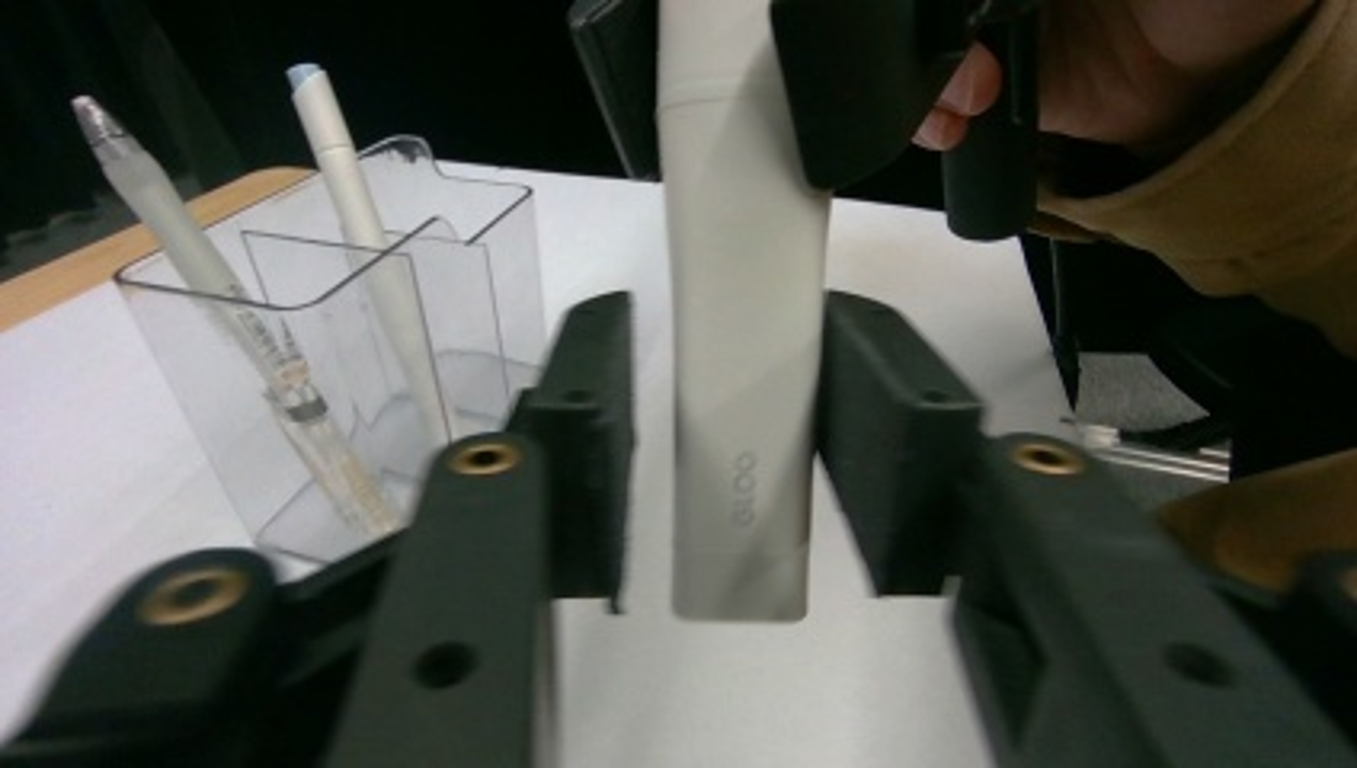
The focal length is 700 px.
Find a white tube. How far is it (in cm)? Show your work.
Pixel: (747, 212)
Edge pixels: (676, 312), (820, 307)
Size in the image = sqrt((820 - 676)^2 + (312 - 307)^2) = 144 px
Real size: about 1.8 cm
Depth = focal length * real size / size in the image = 700 * 1.8 / 144 = 8.8 cm
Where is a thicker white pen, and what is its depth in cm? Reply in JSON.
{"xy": [312, 94], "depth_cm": 22.7}
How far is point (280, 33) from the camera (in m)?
1.100
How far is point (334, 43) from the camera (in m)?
1.029
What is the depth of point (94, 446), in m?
0.279
